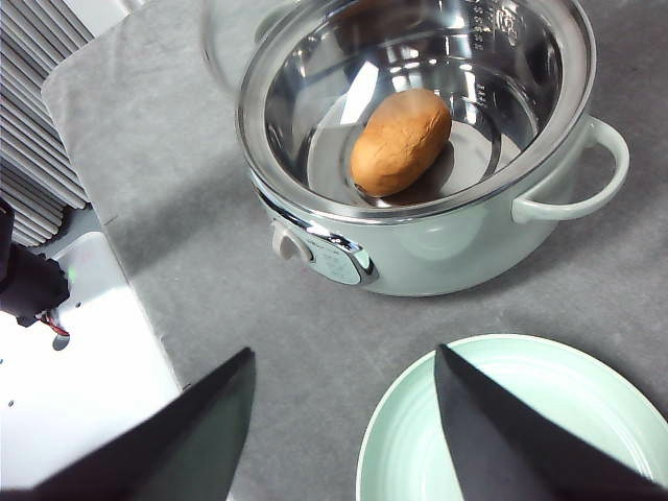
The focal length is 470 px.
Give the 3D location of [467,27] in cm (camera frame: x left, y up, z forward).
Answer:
(-9.7, 17.3, 37.1)

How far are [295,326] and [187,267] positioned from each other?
0.135 metres

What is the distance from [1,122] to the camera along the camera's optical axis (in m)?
1.310

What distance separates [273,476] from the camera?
0.355 meters

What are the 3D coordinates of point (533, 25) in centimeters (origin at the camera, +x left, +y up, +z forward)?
(-12.9, 15.1, 32.1)

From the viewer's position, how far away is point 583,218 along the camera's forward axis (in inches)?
14.98

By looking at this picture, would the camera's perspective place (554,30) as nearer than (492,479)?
No

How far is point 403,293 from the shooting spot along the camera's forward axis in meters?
0.349

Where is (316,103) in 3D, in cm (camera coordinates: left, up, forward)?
(2.3, 12.9, 41.9)

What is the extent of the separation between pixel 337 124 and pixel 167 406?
0.368m

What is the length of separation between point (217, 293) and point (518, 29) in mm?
328

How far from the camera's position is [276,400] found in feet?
1.248

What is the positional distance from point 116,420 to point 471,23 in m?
0.438

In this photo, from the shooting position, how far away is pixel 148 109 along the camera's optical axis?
587mm

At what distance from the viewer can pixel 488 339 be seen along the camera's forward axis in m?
0.333

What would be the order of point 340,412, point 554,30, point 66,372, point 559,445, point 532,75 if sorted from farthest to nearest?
point 66,372 → point 340,412 → point 532,75 → point 554,30 → point 559,445

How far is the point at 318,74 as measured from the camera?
0.407 m

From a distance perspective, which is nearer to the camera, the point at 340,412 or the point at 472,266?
the point at 472,266

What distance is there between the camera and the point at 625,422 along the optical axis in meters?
0.301

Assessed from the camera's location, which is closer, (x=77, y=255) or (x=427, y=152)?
(x=427, y=152)

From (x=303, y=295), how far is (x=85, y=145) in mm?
373

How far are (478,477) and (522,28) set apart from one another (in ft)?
1.064

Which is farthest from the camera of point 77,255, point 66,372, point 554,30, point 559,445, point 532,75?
point 77,255
